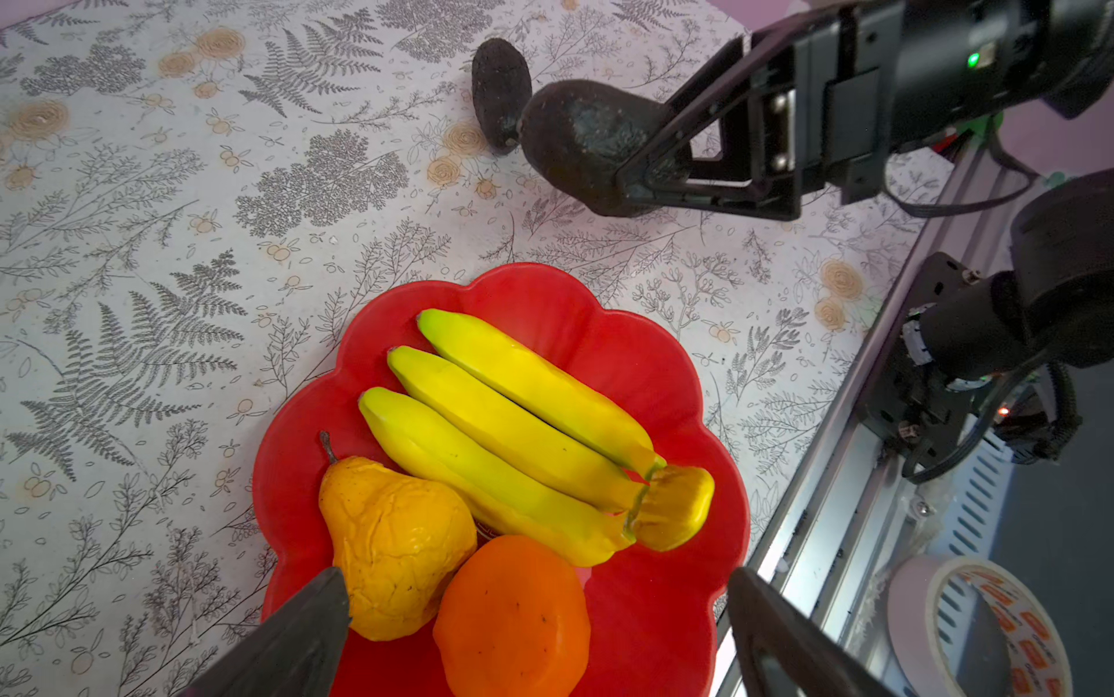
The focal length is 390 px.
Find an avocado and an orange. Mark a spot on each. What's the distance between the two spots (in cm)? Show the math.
Avocado: at (501, 90), depth ≈ 30.6 cm
Orange: at (512, 630), depth ≈ 16.1 cm
Gap in the image plane ≈ 30.1 cm
Depth gap = 30.6 - 16.1 = 14.5 cm
Straight-line distance = sqrt(gap in the image plane^2 + depth gap^2) = sqrt(30.1^2 + 14.5^2) = 33.4 cm
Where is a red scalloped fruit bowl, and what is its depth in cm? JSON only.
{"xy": [651, 593], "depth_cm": 21.1}
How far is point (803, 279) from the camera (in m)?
0.34
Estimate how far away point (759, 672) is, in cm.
8.1
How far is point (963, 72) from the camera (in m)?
0.14
